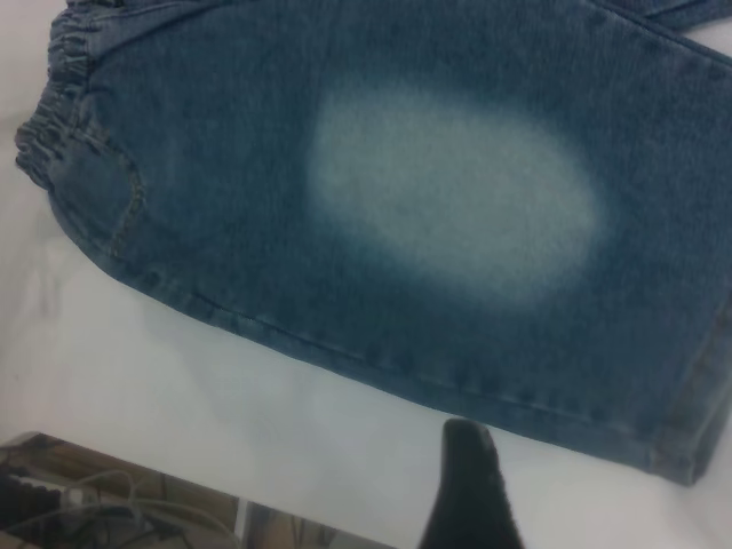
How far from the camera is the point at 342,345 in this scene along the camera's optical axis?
410 mm

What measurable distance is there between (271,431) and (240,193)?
15.3 cm

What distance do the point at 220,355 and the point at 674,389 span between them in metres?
0.270

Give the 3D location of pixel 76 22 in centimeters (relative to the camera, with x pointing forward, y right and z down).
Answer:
(52.7, -21.3, -19.4)

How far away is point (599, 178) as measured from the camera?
35.7cm

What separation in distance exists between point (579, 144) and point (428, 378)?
0.147 m

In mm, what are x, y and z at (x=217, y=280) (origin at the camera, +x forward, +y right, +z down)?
(451, -92, 0)

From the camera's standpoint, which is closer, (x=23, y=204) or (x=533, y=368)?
(x=533, y=368)

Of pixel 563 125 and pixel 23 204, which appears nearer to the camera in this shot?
pixel 563 125

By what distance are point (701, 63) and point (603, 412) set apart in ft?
0.584

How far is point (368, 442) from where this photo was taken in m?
0.404

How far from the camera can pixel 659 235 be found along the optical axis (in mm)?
346

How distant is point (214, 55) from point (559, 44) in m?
0.230

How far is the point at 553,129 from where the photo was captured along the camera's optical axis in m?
0.366

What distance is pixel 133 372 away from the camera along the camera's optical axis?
485mm

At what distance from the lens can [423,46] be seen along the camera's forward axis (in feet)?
1.315

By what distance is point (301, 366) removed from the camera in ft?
1.404

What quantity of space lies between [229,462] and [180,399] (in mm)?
56

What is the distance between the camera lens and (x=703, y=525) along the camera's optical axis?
1.072 ft

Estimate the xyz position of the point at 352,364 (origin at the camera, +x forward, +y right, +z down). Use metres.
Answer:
(0.407, -0.004, 0.049)
